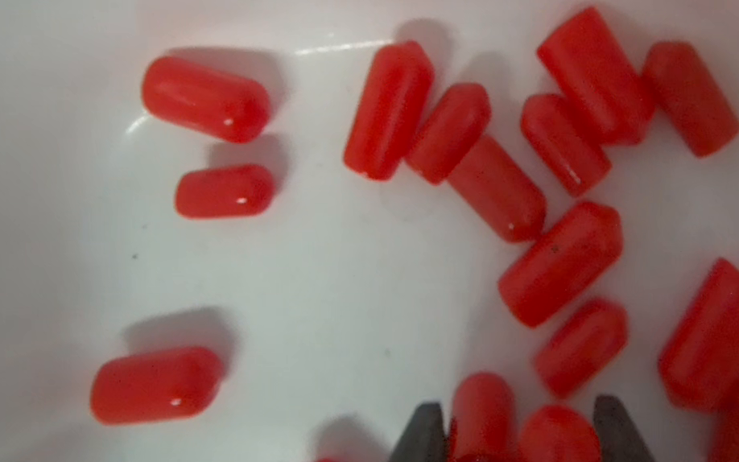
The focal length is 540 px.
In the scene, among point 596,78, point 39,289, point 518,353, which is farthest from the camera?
point 39,289

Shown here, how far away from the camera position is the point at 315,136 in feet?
0.375

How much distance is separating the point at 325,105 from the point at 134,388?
63mm

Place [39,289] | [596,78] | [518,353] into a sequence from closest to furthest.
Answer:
[596,78] → [518,353] → [39,289]

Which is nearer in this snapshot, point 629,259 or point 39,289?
point 629,259

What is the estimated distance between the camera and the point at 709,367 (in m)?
0.088

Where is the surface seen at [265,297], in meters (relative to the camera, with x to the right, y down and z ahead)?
(-0.019, 0.011, 0.124)

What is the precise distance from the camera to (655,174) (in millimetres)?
90

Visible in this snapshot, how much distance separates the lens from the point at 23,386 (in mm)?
126

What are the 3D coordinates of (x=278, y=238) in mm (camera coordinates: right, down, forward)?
(-17, 0, 121)

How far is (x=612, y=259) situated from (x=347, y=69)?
0.202 ft

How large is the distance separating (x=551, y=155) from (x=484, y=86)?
0.019 meters

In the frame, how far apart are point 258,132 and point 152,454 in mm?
68

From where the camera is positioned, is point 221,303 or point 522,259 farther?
point 221,303

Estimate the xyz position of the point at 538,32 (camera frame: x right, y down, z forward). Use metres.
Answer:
(0.031, -0.034, 0.094)

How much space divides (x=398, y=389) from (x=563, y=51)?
7.0 cm

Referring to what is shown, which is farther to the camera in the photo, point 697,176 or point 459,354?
point 459,354

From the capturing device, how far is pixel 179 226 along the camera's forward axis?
12.8cm

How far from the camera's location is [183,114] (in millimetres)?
116

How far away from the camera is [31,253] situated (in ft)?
0.408

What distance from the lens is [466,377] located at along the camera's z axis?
0.364 ft

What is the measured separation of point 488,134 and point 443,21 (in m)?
0.022

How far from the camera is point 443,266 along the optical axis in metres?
0.109
